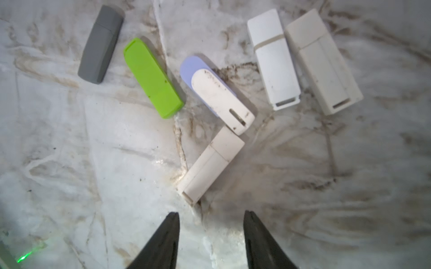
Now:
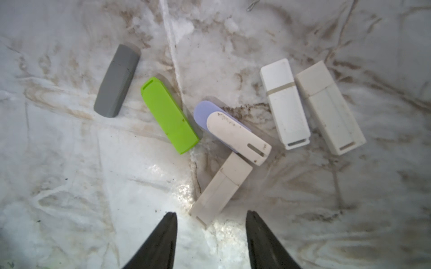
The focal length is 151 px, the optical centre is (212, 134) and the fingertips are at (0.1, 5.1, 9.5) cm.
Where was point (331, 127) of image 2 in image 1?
[324, 83]
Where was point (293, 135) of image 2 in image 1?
[282, 94]
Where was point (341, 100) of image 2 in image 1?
[336, 53]
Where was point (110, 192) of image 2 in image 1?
[95, 161]
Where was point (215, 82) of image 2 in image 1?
[200, 41]
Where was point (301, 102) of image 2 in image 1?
[291, 56]
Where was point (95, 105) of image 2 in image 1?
[79, 70]
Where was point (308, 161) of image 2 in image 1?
[299, 125]
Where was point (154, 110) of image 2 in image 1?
[137, 73]
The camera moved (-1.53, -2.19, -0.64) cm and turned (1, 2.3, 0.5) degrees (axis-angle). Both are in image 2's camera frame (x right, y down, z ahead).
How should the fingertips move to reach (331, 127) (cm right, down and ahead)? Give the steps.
In image 1: (324, 83)
Lens distortion: small
Corrected for the turn = (324, 83) rotated by (-1, -2.3, -0.5) degrees = (314, 86)
Parallax in y = 86 − 127 = -41 px
Pixels from centre = 86 − 134 = -48 px
Depth = (focal length × move down − pixels from centre × move ahead) / parallax = (151 × (-2.19) − (-48) × (-0.64)) / (-41) = (-330.69 − 30.72) / (-41) = -361.41 / (-41) = 8.8 cm
Right of the camera = (x − centre x) × depth / focal length = (331 − 212) × 8.8 / 151 = 6.9 cm
Down from the camera = (y − centre y) × depth / focal length = (127 − 134) × 8.8 / 151 = -0.4 cm
Offset = (right, down, depth) − fingertips = (6.9, -0.4, 8.8) − (0.1, 5.1, 9.5) = (6.8, -5.5, -0.7) cm
Between the fingers? no
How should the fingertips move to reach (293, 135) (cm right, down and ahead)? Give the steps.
In image 1: (282, 94)
Lens distortion: small
Corrected for the turn = (282, 94) rotated by (-1, -2.3, -0.5) degrees = (274, 97)
Parallax in y = 97 − 135 = -38 px
Pixels from centre = 97 − 134 = -37 px
Depth = (focal length × move down − pixels from centre × move ahead) / parallax = (151 × (-2.19) − (-37) × (-0.64)) / (-38) = (-330.69 − 23.68) / (-38) = -354.37 / (-38) = 9.3 cm
Right of the camera = (x − centre x) × depth / focal length = (293 − 212) × 9.3 / 151 = 5.0 cm
Down from the camera = (y − centre y) × depth / focal length = (135 − 134) × 9.3 / 151 = 0.1 cm
Offset = (right, down, depth) − fingertips = (5.0, 0.1, 9.3) − (0.1, 5.1, 9.5) = (4.9, -5.0, -0.2) cm
Between the fingers? no
